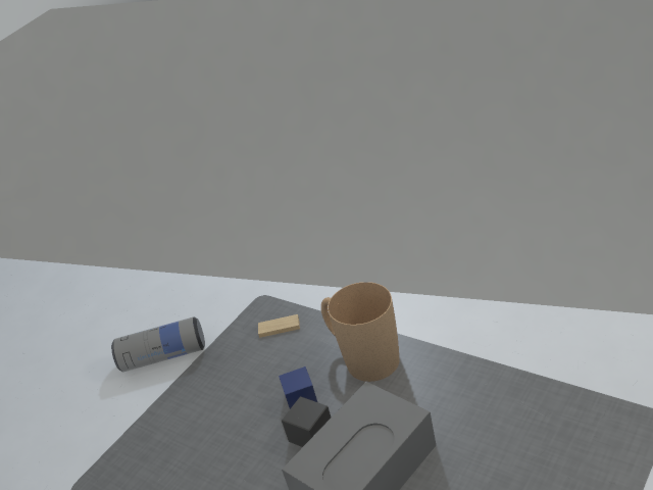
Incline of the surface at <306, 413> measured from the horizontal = 0°
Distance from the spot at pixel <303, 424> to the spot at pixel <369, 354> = 13cm
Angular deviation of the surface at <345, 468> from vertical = 90°
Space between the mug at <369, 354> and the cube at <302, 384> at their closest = 5cm
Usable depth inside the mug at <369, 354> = 11cm
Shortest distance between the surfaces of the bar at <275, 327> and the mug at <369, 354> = 8cm
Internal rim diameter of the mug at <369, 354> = 9cm
